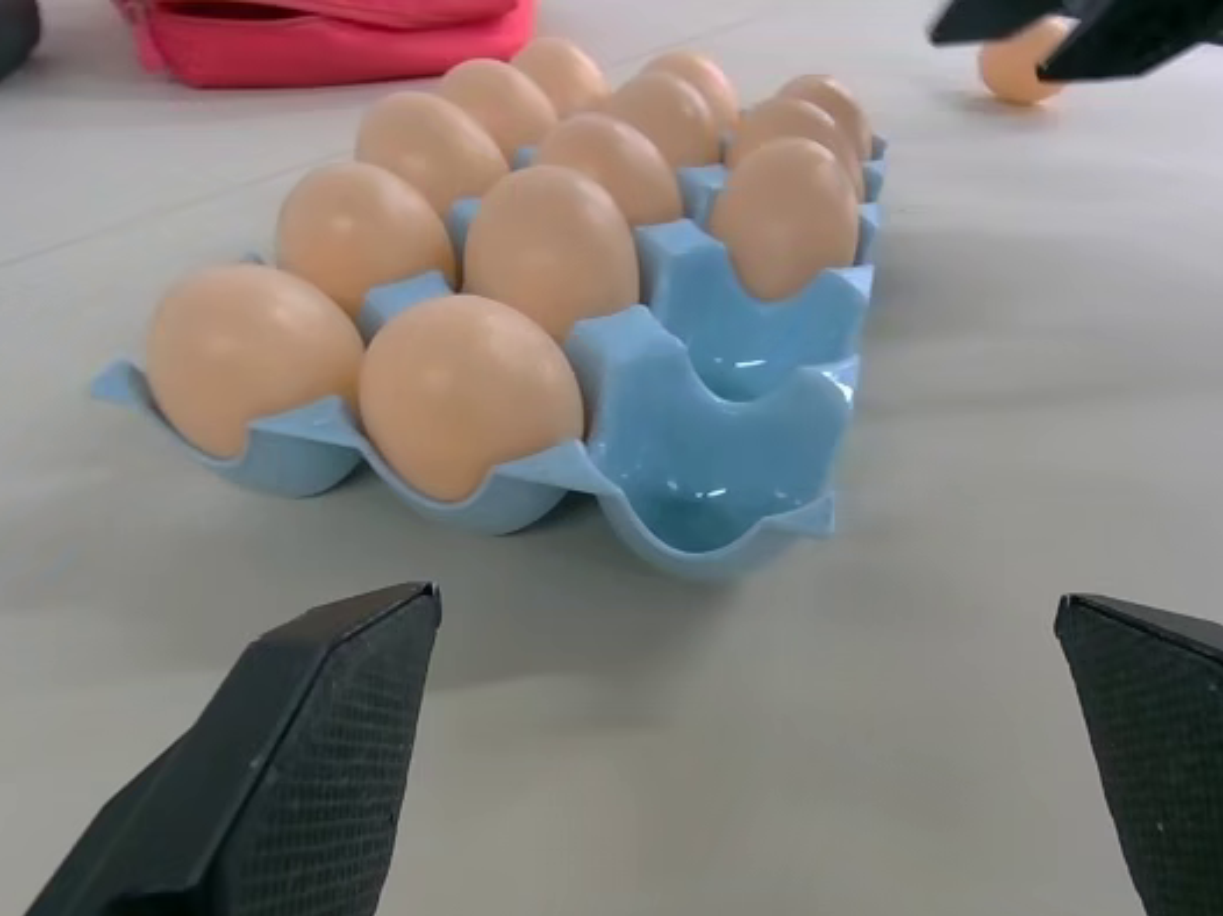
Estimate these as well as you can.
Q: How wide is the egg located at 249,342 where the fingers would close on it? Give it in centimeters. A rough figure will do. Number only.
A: 4
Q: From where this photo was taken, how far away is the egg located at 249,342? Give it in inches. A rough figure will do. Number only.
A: 6
